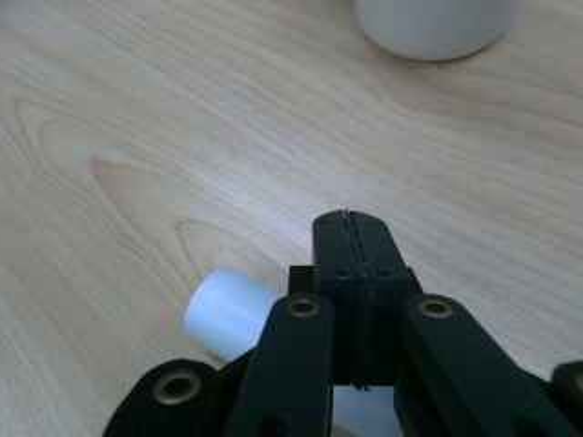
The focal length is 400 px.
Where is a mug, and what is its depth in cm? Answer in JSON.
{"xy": [425, 30], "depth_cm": 15.6}
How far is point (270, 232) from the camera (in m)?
0.15
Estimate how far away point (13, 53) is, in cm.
21.9
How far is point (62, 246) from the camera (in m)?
0.16
